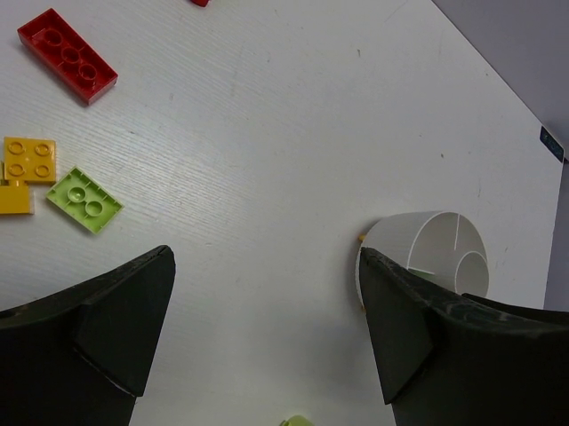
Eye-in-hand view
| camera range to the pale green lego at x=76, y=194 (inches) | 10.8 |
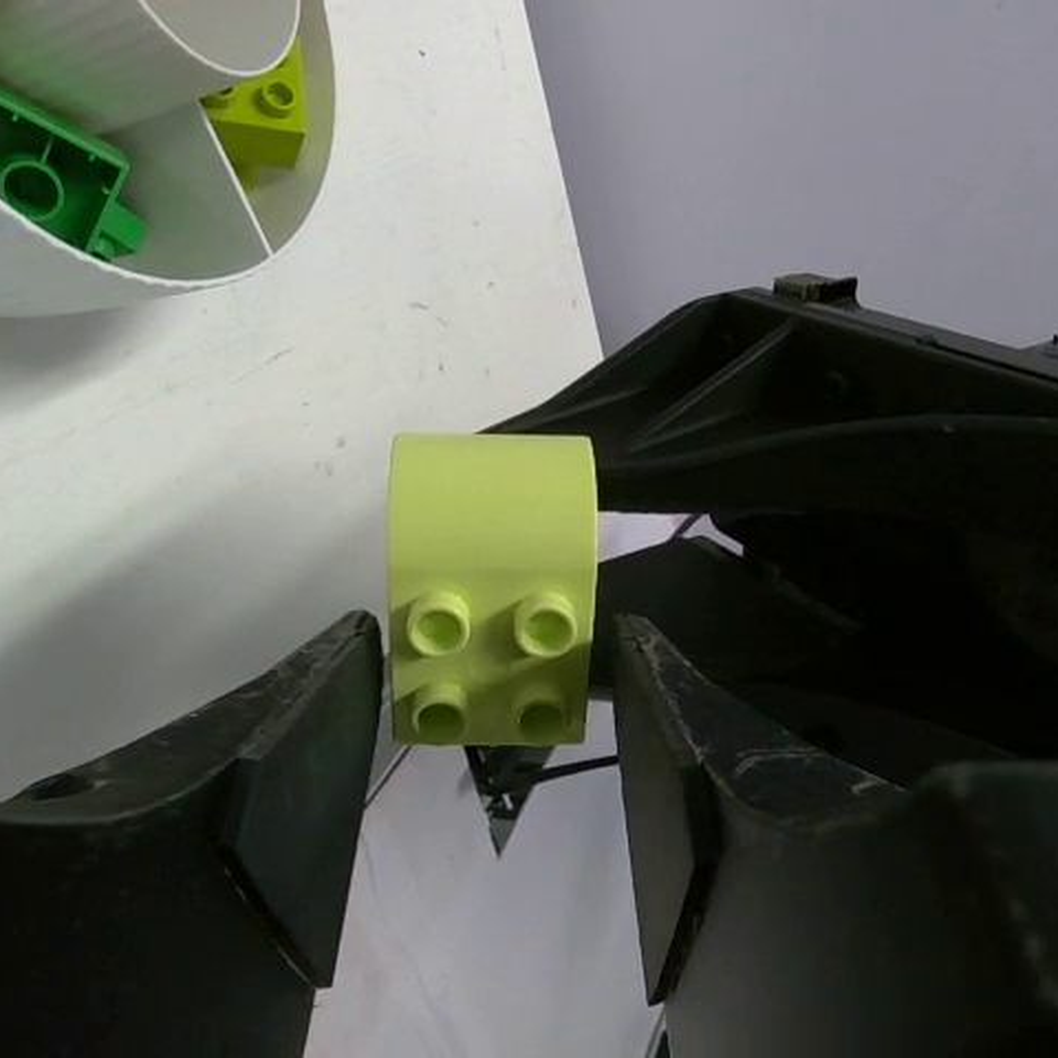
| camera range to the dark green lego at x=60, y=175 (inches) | 7.8 |
